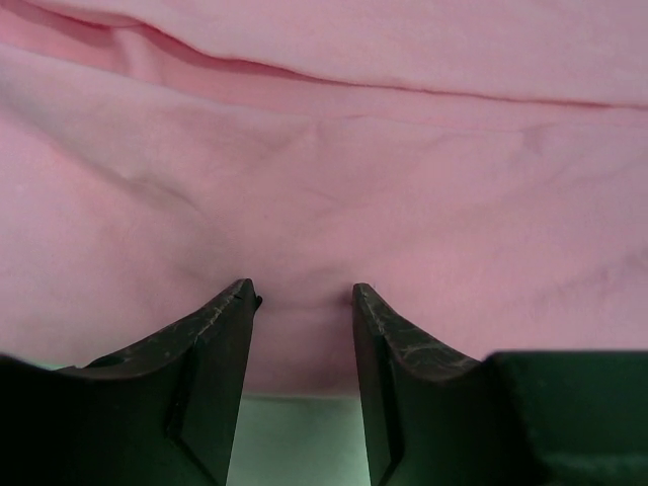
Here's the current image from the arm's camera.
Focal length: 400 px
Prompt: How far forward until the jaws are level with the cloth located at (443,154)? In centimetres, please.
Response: Roughly 4.8 centimetres.

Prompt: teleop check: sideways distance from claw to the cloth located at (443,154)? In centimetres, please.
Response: I'd say 5.6 centimetres to the right.

